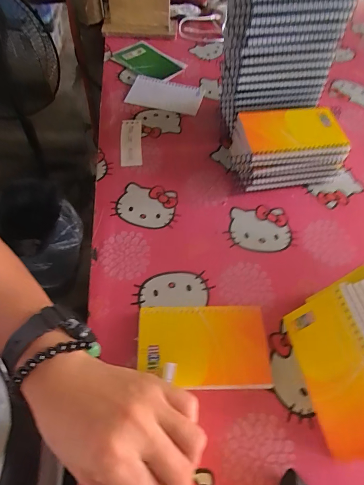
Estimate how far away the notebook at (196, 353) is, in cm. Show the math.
Opposite edges: (137, 347), (268, 347)
True size: about 13.4 cm
Size in the image = 268 - 137 = 131 px
Focal length: about 310 px
Depth = focal length * true size / size in the image = 310 * 13.4 / 131 = 31.7 cm
